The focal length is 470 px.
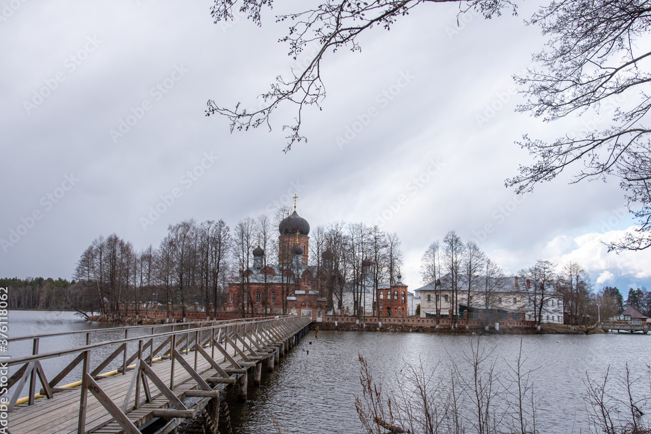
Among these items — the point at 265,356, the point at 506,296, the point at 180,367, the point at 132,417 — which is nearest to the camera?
the point at 132,417

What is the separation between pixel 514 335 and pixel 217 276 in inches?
1189

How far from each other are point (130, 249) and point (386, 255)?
30.6 m

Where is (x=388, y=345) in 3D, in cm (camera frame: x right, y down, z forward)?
(419, 862, 3124)

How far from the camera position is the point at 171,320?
4806cm

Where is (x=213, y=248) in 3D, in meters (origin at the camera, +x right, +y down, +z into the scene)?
(-11.73, 3.29, 48.90)

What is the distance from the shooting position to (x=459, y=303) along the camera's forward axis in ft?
208

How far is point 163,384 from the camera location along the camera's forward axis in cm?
664

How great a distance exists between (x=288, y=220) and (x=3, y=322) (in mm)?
51701

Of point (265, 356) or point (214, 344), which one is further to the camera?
point (265, 356)

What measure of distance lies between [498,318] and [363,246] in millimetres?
17572

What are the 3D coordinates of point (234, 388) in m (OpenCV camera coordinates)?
(-2.83, 5.34, 14.49)

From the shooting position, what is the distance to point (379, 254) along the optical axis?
53365mm

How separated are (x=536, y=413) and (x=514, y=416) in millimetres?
1564

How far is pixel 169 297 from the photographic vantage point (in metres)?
49.7

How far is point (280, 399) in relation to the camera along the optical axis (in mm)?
13509

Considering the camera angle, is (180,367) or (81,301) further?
(81,301)

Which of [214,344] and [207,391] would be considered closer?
[207,391]

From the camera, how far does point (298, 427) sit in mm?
10476

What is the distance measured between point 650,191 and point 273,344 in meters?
16.6

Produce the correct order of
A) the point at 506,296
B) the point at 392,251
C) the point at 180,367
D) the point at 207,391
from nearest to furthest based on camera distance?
the point at 207,391 < the point at 180,367 < the point at 392,251 < the point at 506,296

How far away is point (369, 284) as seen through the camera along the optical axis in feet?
203

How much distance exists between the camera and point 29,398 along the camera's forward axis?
612cm
